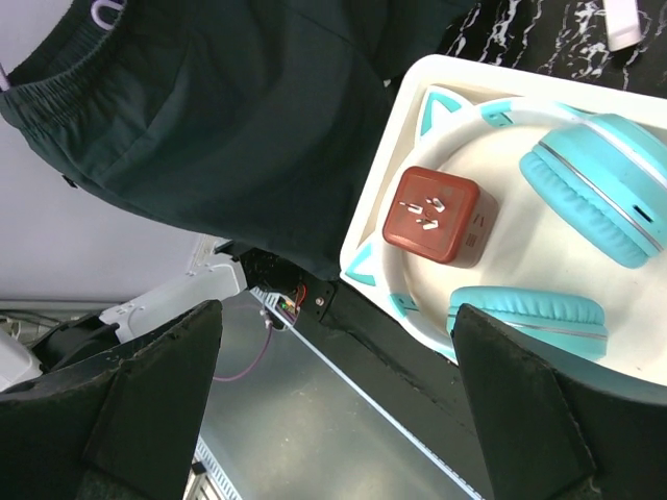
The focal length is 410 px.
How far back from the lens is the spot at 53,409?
0.063 m, roughly.
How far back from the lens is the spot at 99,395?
0.074 m, roughly.
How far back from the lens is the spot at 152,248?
0.874 m, roughly.
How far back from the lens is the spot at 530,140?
0.274 m, roughly.
